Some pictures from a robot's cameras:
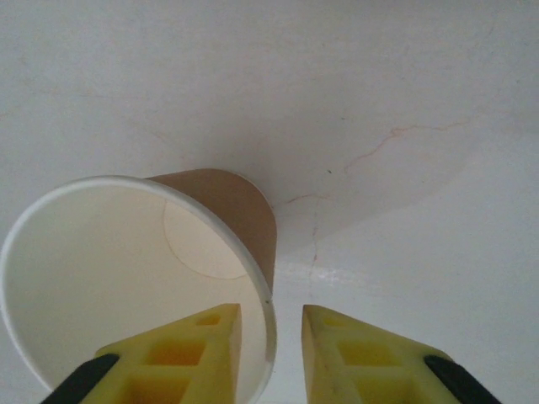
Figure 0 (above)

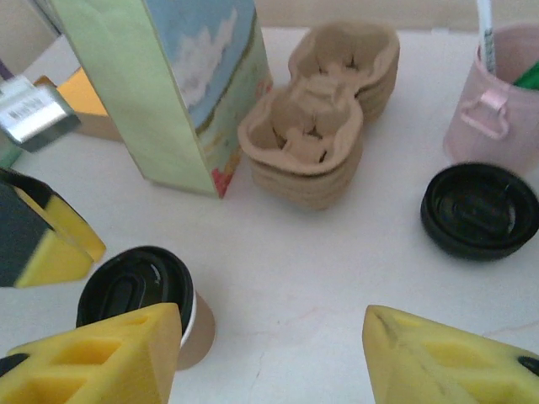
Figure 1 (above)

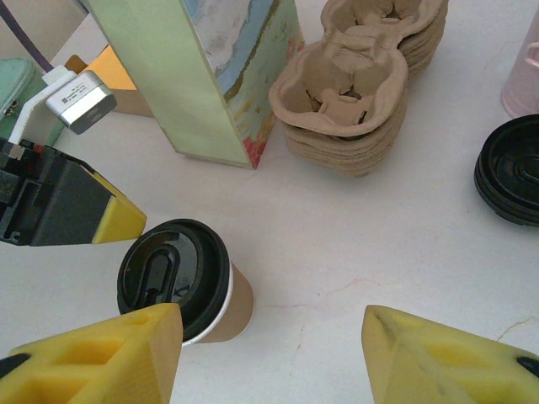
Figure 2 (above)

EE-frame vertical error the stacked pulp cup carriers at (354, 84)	up 0.031 m
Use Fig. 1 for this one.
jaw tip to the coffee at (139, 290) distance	0.171 m
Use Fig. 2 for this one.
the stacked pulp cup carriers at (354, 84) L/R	right
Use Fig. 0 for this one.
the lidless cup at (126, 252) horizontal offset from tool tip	left 0.065 m
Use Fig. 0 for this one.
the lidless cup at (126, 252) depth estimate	0.147 m
